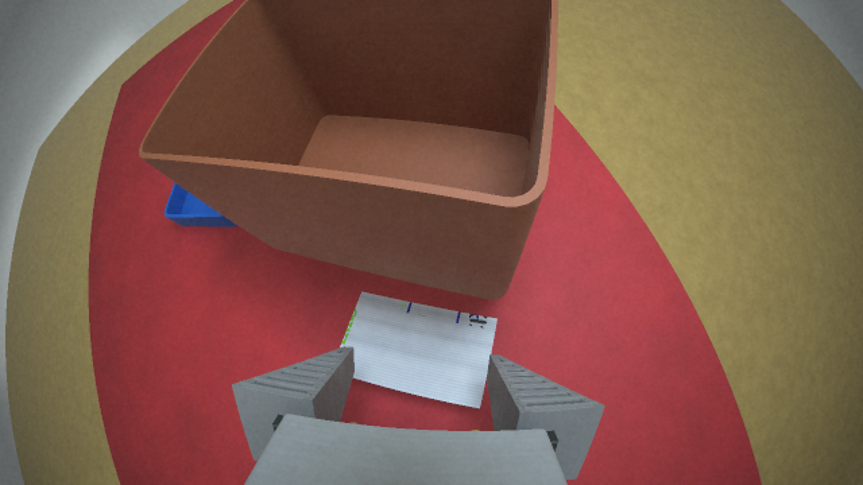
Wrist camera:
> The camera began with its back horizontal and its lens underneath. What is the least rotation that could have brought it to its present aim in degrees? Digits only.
21
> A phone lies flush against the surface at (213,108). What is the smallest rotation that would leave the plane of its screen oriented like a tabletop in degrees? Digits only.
90
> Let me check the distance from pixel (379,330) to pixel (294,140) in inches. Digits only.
6
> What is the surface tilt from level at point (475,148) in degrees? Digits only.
0
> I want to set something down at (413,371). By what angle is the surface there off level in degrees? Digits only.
18
